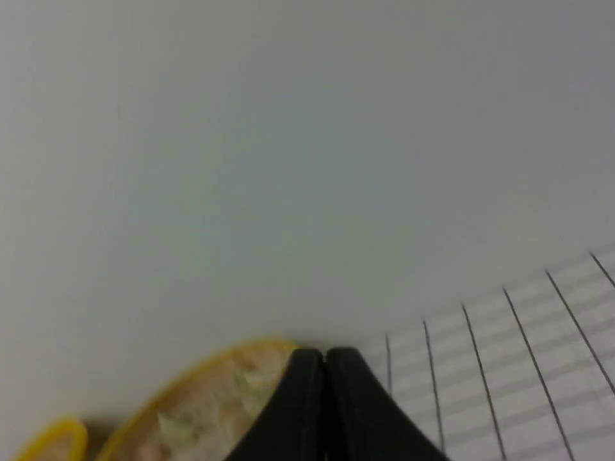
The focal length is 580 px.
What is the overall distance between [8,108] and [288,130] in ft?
0.929

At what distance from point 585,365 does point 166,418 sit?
1.479 ft

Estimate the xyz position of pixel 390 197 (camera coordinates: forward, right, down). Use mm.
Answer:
(604, 86, -34)

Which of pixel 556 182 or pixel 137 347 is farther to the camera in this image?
pixel 137 347

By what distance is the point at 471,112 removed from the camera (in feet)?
1.832

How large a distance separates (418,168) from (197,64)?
0.784 feet

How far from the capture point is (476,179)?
0.588 metres

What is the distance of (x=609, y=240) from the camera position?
0.607 meters

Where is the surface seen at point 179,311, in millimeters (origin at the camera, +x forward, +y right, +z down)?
(691, -152, 97)

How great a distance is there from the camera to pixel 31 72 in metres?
0.573

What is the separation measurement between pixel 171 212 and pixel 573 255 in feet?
1.414

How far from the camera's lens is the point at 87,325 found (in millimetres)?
710

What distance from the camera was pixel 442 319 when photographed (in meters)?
0.651

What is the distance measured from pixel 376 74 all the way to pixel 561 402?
32.8 centimetres

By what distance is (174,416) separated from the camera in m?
0.680

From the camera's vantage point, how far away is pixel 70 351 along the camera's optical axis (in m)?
0.731

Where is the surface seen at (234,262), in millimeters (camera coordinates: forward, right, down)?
(654, -82, 36)

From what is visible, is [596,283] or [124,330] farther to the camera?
[124,330]

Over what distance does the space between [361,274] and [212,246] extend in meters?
0.170

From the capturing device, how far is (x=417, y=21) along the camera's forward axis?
0.528 metres

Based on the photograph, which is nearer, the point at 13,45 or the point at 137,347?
the point at 13,45
